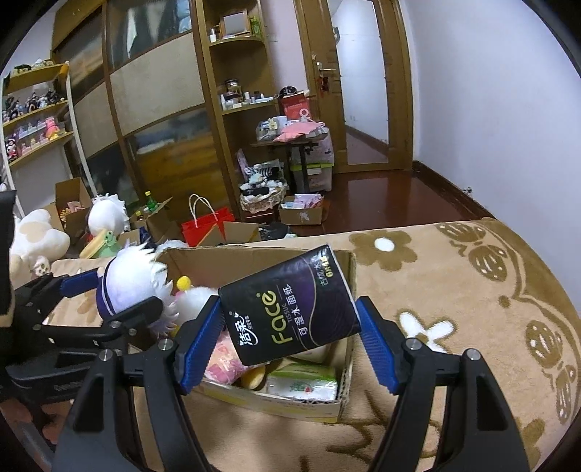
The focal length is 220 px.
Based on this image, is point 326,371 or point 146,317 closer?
point 146,317

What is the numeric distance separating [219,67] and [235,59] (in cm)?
14.1

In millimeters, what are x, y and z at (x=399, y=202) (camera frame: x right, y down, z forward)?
(759, -269, 1413)

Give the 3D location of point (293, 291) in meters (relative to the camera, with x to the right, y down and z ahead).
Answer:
(0.001, 0.023, 0.100)

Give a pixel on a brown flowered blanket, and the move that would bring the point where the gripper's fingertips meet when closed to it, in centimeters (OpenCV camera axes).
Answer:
[453, 290], offset (23.1, 3.4, 12.0)

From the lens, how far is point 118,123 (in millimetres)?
977

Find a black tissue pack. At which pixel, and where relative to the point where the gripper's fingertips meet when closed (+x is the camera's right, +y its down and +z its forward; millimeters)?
(290, 305), offset (-1, -7, -30)

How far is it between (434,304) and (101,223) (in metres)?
1.18

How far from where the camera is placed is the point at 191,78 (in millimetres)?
898

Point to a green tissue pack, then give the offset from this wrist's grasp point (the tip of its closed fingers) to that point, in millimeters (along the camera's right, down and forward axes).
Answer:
[301, 381], offset (7, 68, 15)

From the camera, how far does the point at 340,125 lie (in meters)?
1.62

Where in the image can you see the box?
[350, 275]

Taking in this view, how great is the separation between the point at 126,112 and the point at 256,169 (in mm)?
970

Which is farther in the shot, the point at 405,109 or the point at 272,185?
the point at 405,109

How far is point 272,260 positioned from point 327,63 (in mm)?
1795

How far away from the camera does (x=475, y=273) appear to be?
261 millimetres

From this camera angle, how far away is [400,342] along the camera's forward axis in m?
0.07

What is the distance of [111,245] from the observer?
699 millimetres

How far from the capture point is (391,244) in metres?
0.35

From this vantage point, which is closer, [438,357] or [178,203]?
[438,357]

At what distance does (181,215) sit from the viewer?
1454 millimetres
